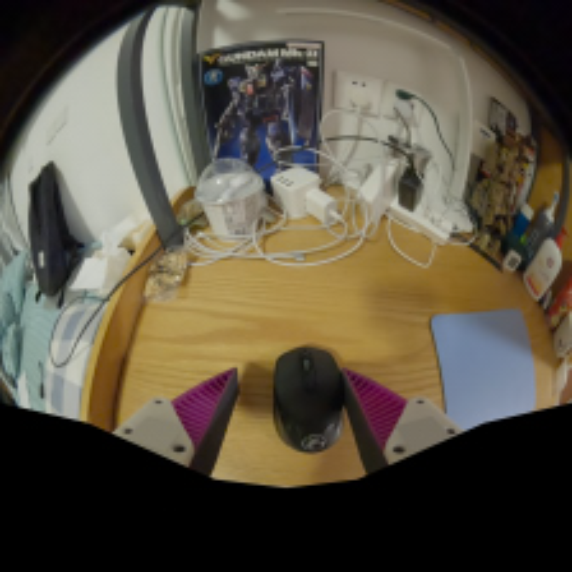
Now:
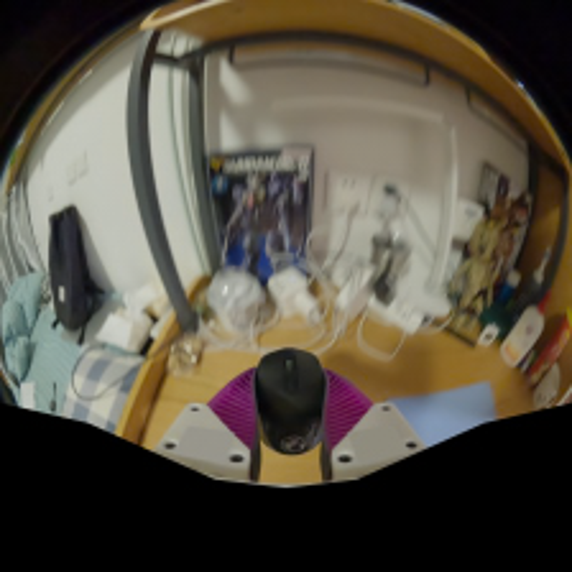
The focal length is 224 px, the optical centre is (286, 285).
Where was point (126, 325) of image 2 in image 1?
[101, 264]
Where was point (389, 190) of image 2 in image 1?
[402, 95]
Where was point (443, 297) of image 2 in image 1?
[464, 214]
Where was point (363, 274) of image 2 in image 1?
[387, 167]
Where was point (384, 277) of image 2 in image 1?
[411, 170]
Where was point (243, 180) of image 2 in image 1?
[242, 69]
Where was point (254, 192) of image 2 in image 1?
[254, 80]
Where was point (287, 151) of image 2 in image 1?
[292, 45]
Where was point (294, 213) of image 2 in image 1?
[302, 101]
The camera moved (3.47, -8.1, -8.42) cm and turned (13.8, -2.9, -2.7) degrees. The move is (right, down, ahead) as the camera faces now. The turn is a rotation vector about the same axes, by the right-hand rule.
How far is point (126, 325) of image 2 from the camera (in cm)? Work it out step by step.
Match in image 1: (101, 264)
Lens distortion: too large to triangulate
Depth ≈ 46.2 cm
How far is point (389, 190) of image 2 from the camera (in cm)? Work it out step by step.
Match in image 1: (402, 95)
Lens distortion: too large to triangulate
Depth ≈ 39.4 cm
